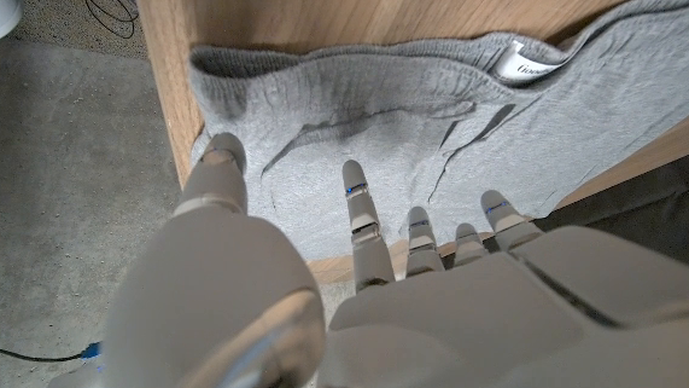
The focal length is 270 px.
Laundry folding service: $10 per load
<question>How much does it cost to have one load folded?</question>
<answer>$10 per load</answer>
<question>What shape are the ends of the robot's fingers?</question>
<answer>Rounded</answer>
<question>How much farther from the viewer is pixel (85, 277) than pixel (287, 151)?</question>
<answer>About 0.603 meters.</answer>
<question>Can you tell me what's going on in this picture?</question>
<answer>A robotic hand with pale fingers is reaching over a grey garment spread on a wooden surface, with a concrete floor off to the side.</answer>
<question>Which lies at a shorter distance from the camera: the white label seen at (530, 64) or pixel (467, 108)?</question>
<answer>The white label seen at (530, 64).</answer>
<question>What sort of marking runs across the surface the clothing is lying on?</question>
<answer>It has a streaky wood grain pattern.</answer>
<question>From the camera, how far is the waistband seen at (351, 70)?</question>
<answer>About 0.169 meters.</answer>
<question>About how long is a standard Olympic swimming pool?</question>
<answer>An Olympic swimming pool is 50 metres long.</answer>
